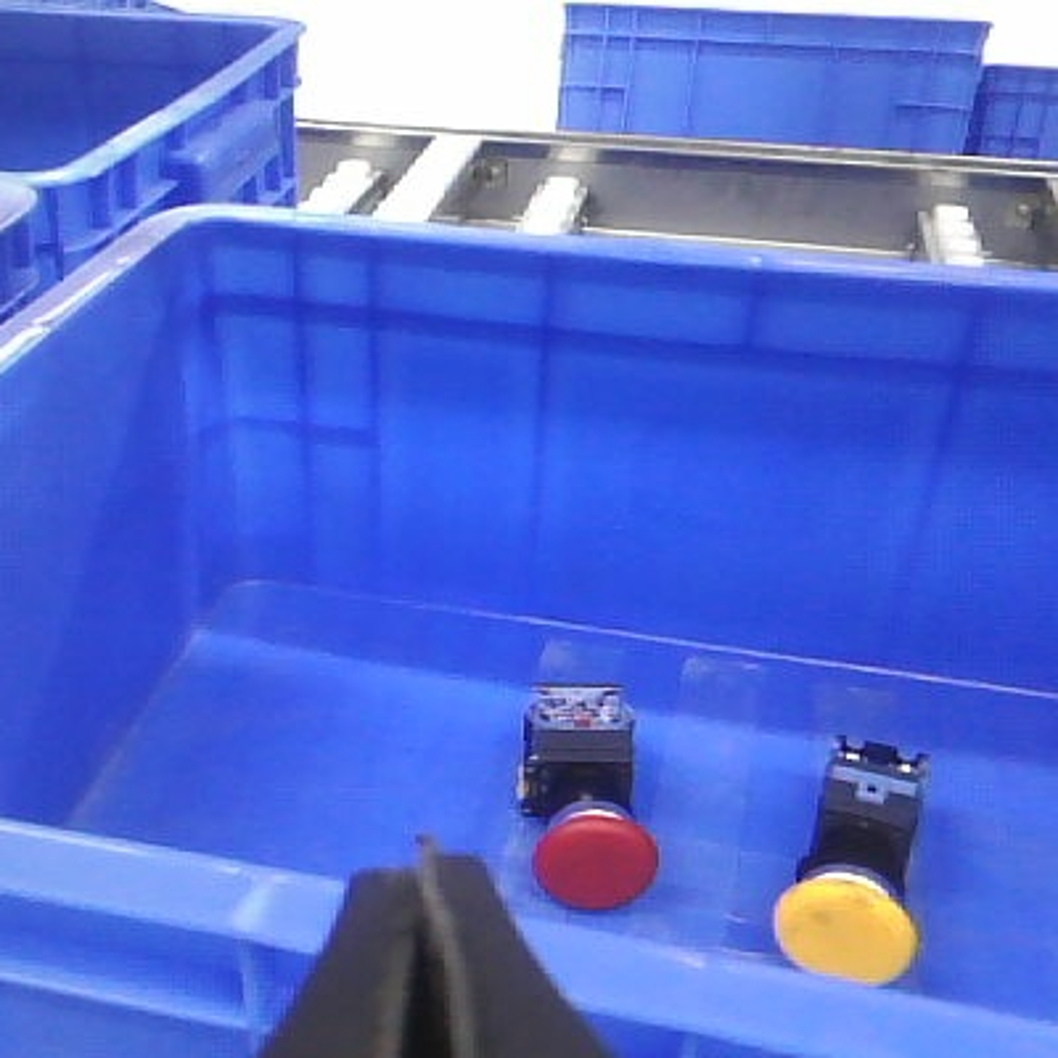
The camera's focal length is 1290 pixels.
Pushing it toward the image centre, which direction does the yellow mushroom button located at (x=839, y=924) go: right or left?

Left

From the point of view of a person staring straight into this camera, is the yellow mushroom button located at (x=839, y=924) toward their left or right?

Left

